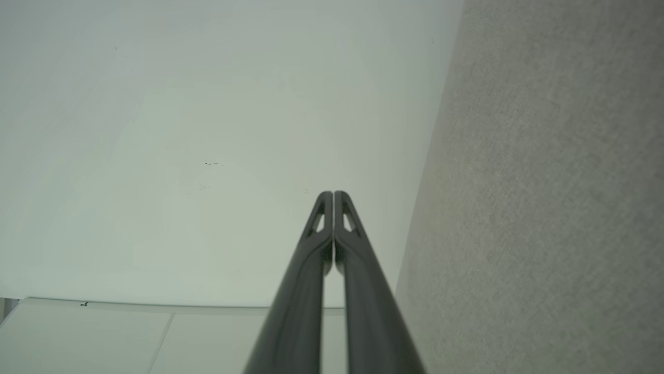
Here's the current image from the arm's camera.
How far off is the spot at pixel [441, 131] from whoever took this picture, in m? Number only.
0.336
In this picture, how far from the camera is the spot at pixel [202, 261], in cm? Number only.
91.3
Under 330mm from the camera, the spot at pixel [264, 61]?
no
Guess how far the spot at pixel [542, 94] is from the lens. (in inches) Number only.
6.5
